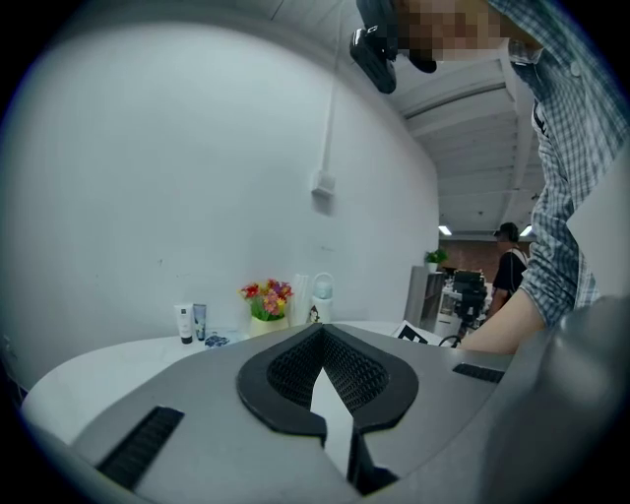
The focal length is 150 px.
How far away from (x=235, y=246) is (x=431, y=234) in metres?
1.917

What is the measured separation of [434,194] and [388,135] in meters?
1.206

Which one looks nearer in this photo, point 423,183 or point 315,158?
point 315,158

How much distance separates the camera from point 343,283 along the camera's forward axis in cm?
70.9

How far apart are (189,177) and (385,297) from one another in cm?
117.8

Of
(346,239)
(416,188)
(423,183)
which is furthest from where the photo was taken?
(423,183)

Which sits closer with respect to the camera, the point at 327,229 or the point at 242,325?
the point at 242,325

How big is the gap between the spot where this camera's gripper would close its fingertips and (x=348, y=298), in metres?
0.673

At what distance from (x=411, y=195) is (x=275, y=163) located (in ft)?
3.883

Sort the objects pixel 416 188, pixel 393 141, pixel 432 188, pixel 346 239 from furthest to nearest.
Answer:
pixel 432 188, pixel 416 188, pixel 393 141, pixel 346 239

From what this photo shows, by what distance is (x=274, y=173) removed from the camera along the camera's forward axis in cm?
49.5

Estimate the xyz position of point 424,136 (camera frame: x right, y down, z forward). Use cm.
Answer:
(130.7, -141.8, 133.3)

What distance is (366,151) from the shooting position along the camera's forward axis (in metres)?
0.779

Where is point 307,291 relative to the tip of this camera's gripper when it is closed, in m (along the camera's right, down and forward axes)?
(-0.049, 0.092, 0.396)

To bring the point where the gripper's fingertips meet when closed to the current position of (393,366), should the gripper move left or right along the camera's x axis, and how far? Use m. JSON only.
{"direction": "right", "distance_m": 0.027}

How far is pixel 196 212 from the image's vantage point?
366 mm

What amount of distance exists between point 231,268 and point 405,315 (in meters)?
1.376

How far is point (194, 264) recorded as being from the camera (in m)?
0.370

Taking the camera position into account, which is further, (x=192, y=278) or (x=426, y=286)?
(x=426, y=286)

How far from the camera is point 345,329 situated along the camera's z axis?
0.326 feet

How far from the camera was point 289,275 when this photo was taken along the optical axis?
0.551 metres

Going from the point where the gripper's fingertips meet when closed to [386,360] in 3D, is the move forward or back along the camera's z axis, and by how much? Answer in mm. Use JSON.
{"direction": "back", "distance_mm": 50}

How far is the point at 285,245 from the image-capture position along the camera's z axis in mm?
538

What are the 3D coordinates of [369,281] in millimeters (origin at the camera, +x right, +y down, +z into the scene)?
(292, 178, 826)

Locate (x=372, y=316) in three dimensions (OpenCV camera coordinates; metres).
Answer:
(0.340, 0.423, 0.872)

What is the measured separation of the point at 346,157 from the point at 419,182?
108.7cm

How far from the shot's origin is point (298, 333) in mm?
95
